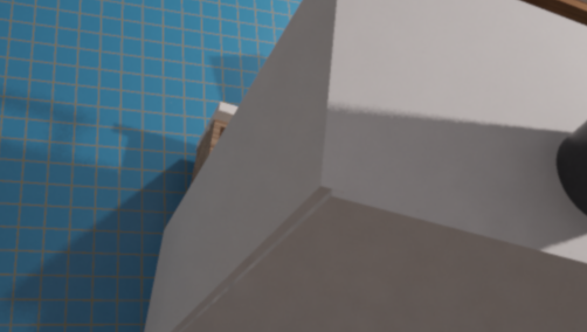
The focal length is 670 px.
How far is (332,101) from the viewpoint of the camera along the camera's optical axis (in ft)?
1.126

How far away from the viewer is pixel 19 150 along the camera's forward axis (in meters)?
0.813

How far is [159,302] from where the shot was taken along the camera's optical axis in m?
0.720

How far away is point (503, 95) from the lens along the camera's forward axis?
1.283 ft

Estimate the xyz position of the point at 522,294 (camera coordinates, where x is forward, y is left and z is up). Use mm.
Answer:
(415, -141, -79)

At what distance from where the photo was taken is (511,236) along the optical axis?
35.0 cm

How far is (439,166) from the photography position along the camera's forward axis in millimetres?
352

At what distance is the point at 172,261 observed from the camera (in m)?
0.706

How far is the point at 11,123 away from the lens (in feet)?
2.702

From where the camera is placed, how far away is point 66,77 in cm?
87.6
